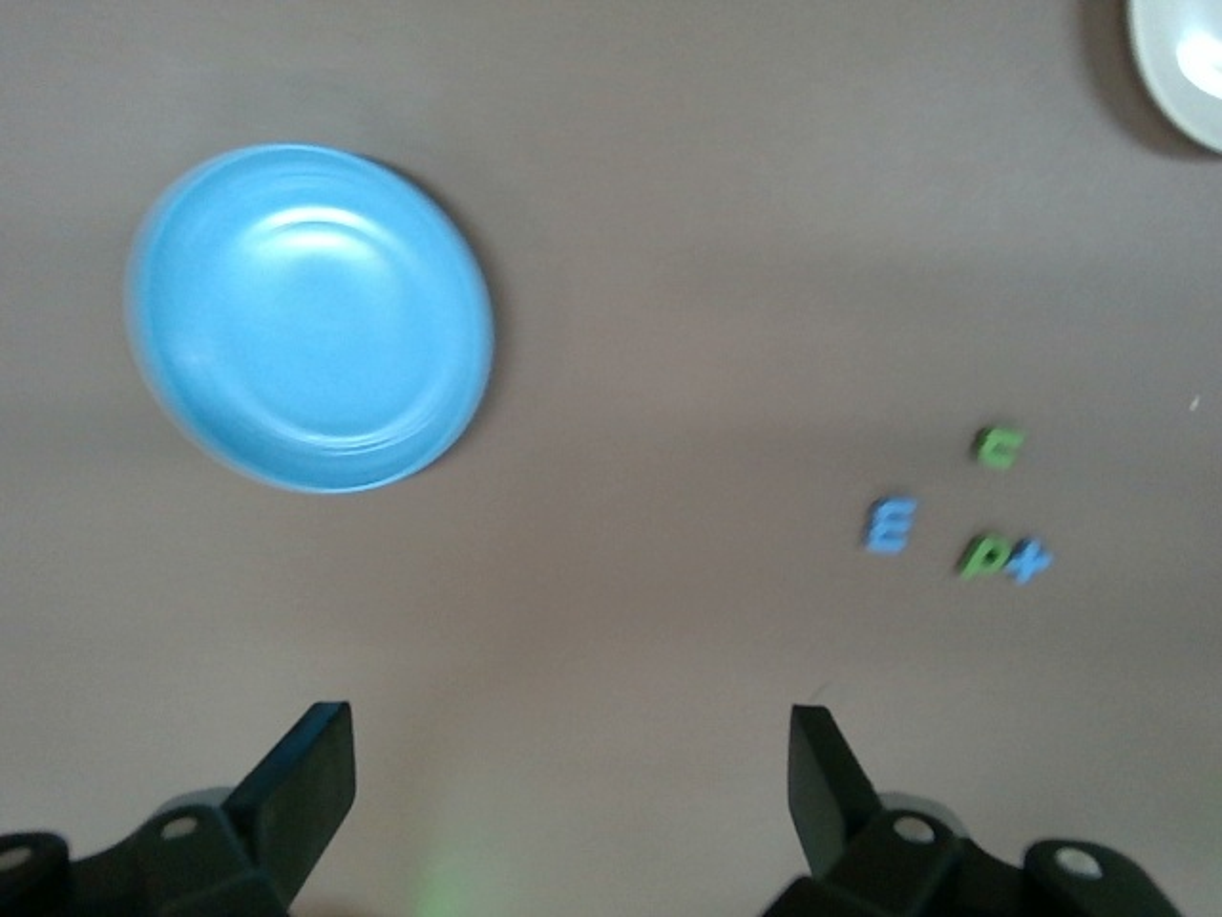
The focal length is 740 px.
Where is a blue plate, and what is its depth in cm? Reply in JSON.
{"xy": [312, 316], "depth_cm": 43.9}
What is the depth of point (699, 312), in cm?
45.2
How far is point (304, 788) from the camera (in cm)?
12.7
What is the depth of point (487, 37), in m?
0.40
